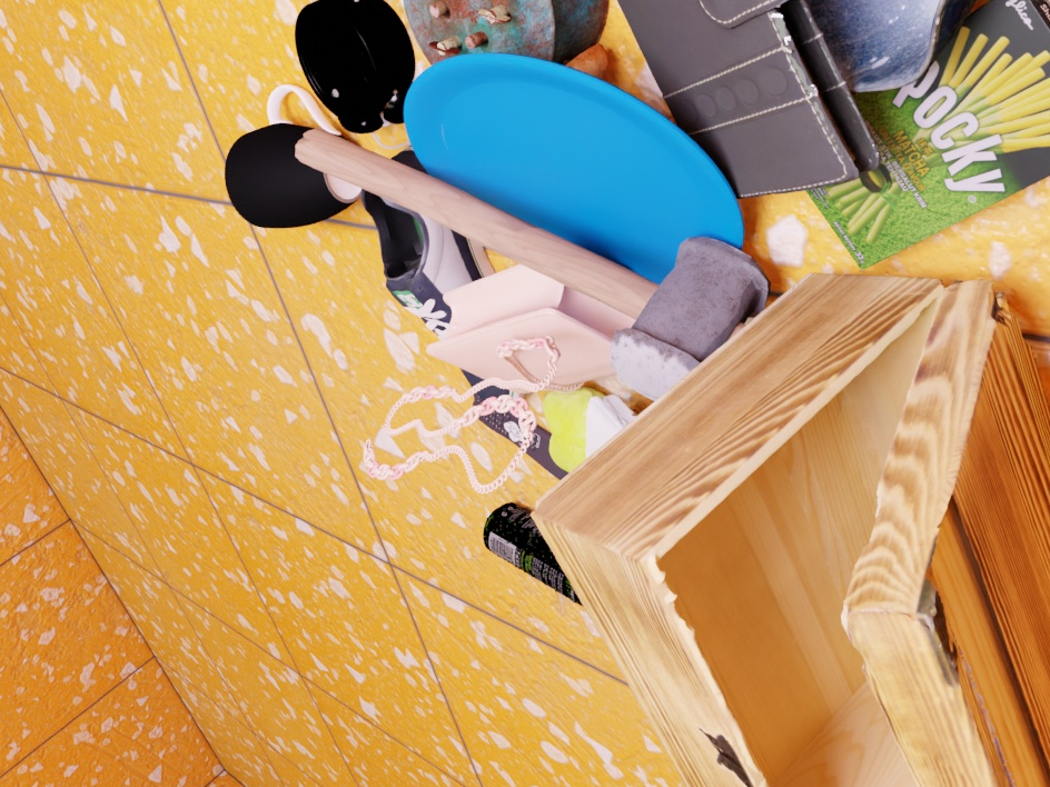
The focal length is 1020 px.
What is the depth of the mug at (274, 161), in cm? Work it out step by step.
Edge pixels: (293, 85), (293, 227)
Physical span ≈ 12.0 cm
Span in the image = 227 − 85 = 142 px
Distance = focal length × physical span / span in the image = 1020 × 12.0 / 142 = 86.2 cm
